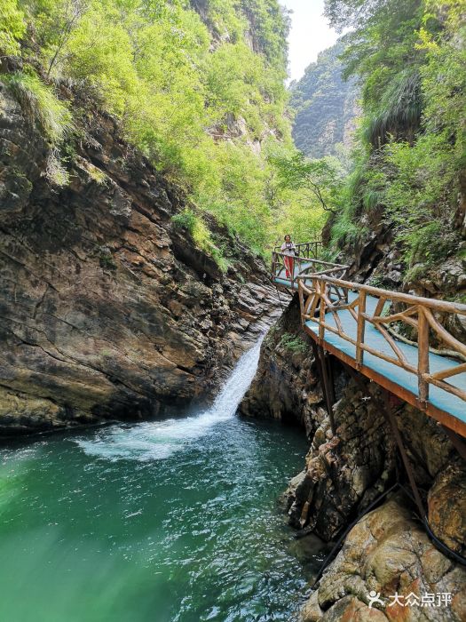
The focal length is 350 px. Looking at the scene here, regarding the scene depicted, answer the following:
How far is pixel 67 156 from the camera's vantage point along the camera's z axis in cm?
1132

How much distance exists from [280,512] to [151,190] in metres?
11.9

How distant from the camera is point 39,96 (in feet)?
32.5

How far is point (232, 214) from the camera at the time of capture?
21625 millimetres

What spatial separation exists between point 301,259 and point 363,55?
10.2m

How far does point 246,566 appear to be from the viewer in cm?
601

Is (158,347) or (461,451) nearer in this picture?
(461,451)

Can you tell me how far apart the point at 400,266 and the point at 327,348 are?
503cm

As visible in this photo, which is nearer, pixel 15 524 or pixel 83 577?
pixel 83 577

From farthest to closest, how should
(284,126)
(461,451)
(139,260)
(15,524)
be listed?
(284,126) > (139,260) > (15,524) > (461,451)

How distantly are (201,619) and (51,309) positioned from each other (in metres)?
10.3

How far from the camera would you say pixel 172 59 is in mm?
18453

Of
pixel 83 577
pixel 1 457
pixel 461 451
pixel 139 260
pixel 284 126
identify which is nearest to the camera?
pixel 461 451

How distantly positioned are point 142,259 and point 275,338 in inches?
228

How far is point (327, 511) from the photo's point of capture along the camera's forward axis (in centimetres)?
613

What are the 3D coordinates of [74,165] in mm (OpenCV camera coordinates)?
(-5174, -4726, 11461)

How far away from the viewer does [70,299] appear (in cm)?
1246

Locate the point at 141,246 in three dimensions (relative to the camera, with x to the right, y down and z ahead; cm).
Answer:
(-348, -245, 1341)

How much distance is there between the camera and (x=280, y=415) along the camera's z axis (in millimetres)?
13102

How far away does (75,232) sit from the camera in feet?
40.5

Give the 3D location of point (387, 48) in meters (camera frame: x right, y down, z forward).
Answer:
(5.75, -9.76, 13.09)

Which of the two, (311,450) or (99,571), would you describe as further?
(311,450)

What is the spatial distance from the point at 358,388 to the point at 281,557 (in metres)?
3.25
